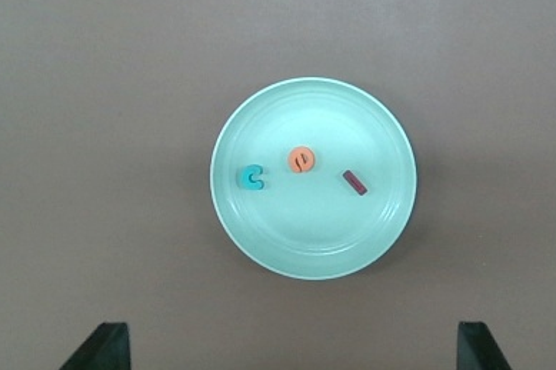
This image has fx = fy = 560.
Would the hand remain short of the green plate at pixel (308,226) following a 80 cm forward move along its axis? (Y/N)
Answer: N
